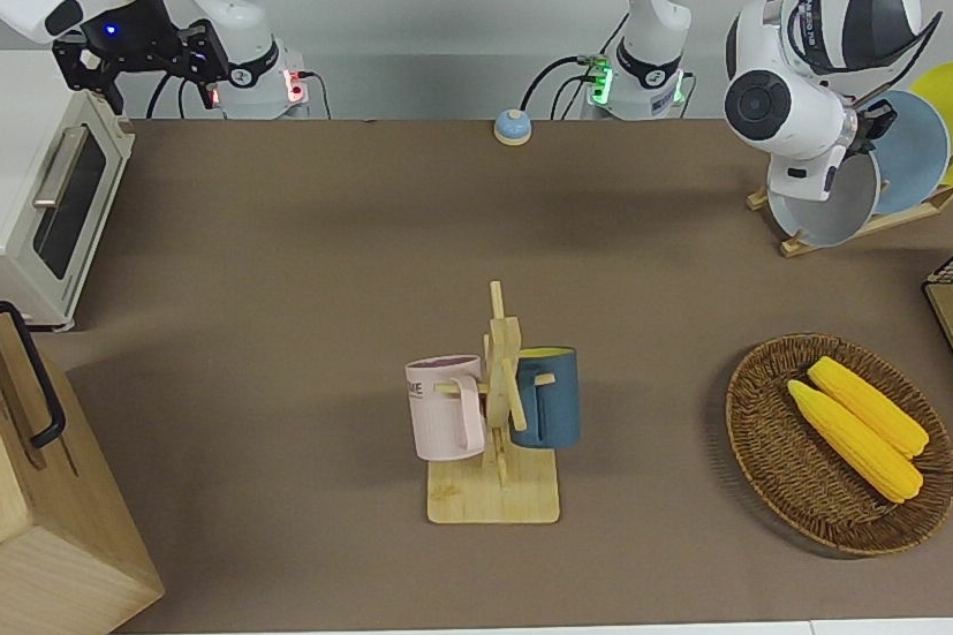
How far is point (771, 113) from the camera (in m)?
0.724
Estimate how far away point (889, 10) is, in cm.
67.9
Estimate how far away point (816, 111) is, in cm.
73.8
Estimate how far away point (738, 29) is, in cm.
78.3
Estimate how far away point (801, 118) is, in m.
0.726
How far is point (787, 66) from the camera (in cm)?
75.1
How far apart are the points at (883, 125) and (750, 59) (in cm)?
27.9
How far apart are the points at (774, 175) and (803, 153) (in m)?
0.062
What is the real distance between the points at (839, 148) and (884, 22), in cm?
16.9
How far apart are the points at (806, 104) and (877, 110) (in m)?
0.237
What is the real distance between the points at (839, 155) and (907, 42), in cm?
15.8
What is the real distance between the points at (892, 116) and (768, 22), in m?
0.259
